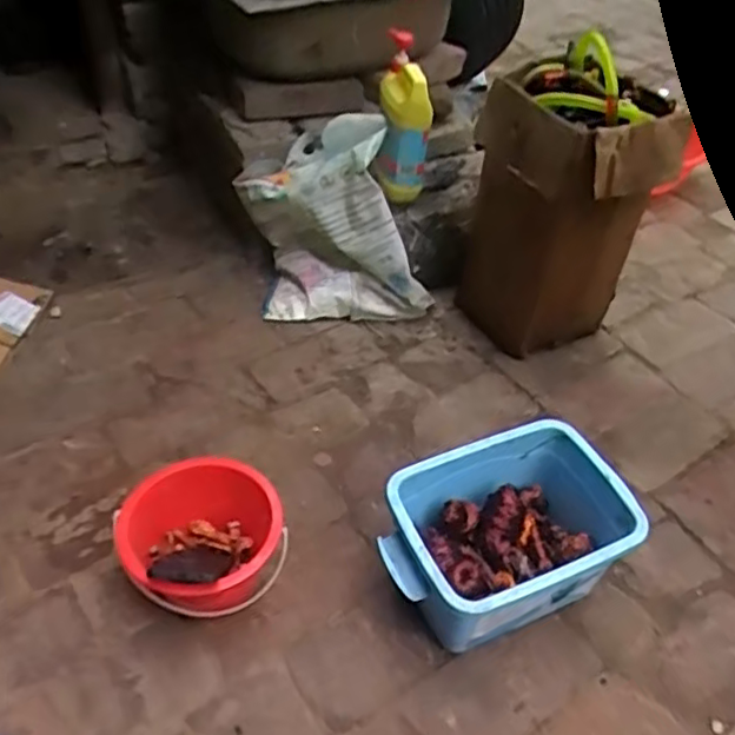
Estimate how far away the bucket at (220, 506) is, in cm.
88.6
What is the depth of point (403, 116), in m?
1.166
